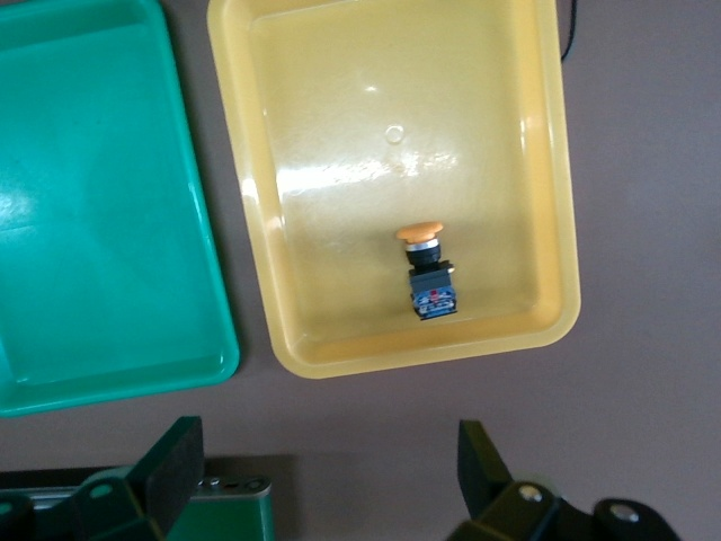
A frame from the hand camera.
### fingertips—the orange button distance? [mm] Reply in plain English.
roughly 219 mm

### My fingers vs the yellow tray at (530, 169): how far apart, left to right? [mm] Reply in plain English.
Just about 154 mm right.

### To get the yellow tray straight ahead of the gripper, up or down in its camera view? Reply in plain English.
Up.

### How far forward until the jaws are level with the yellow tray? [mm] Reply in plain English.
217 mm.

